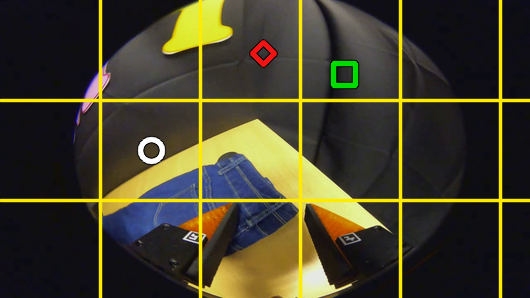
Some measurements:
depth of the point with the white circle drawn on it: 270 millimetres
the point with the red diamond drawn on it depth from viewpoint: 241 millimetres
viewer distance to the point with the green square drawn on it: 313 millimetres
